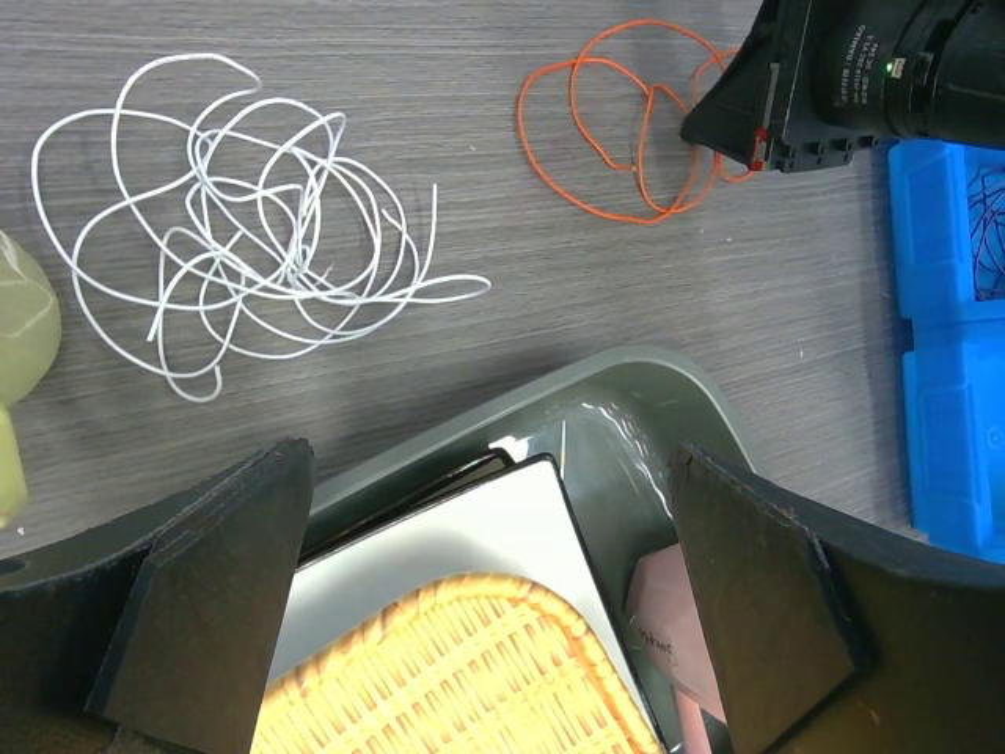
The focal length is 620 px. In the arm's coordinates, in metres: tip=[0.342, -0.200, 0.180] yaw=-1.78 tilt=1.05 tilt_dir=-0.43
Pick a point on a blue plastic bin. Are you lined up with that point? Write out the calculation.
Blue plastic bin: pixel (953, 369)
Where the gripper would land if it went straight down: (402, 457)
Gap right in the image ≈ 0.356 m
Gap up in the image ≈ 0.055 m
Image right, in the arm's axes = (cos(yaw), sin(yaw)) = (cos(-1.78), sin(-1.78)) = (-0.208, -0.978)
Image up, in the arm's axes = (-sin(yaw), cos(yaw)) = (0.978, -0.208)
Move = gap right × image right + gap up × image up = 0.356 × (-0.208, -0.978) + 0.055 × (0.978, -0.208) = (-0.020, -0.360) m
New position = tip + move = (0.342, -0.200) + (-0.020, -0.360) = (0.322, -0.560) m
Length of the move = √((-0.020)² + (-0.360)²) = 0.361 m
Lined up (within 0.02 m)? 0.361 ≥ 0.02, so no
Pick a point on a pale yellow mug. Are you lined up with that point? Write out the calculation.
Pale yellow mug: pixel (29, 307)
Where the gripper would land if it went straight down: (402, 457)
Gap right in the image ≈ -0.127 m
Gap up in the image ≈ 0.050 m
Image right, in the arm's axes = (cos(yaw), sin(yaw)) = (cos(-1.78), sin(-1.78)) = (-0.208, -0.978)
Image up, in the arm's axes = (-sin(yaw), cos(yaw)) = (0.978, -0.208)
Move = gap right × image right + gap up × image up = -0.127 × (-0.208, -0.978) + 0.050 × (0.978, -0.208) = (0.075, 0.114) m
New position = tip + move = (0.342, -0.200) + (0.075, 0.114) = (0.417, -0.086) m
Length of the move = √(0.075² + 0.114²) = 0.136 m
Lined up (within 0.02 m)? 0.136 ≥ 0.02, so no
